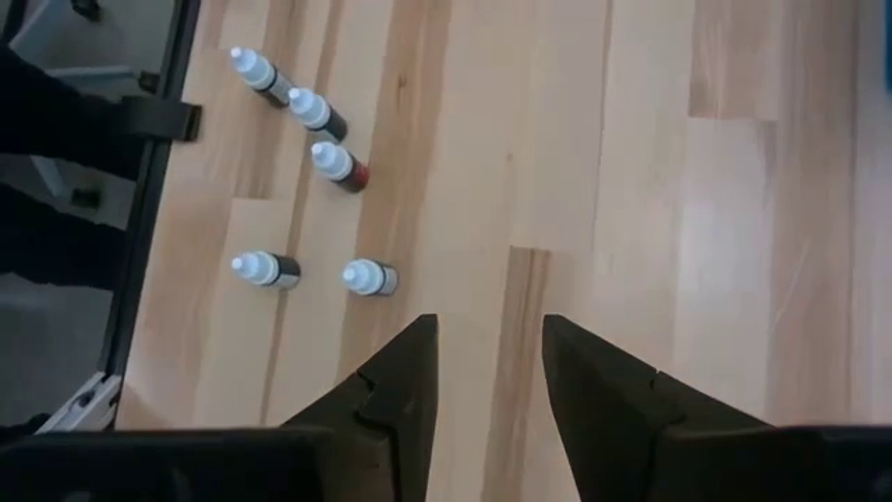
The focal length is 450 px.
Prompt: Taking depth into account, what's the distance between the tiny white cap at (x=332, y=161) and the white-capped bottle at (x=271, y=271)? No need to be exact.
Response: The 3D distance between the tiny white cap at (x=332, y=161) and the white-capped bottle at (x=271, y=271) comes to 3 inches.

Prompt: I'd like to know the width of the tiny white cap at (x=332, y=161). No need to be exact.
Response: The width across the tiny white cap at (x=332, y=161) works out to 1 inch.

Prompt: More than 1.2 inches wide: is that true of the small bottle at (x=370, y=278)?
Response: No.

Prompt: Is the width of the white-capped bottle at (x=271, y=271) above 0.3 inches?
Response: Yes.

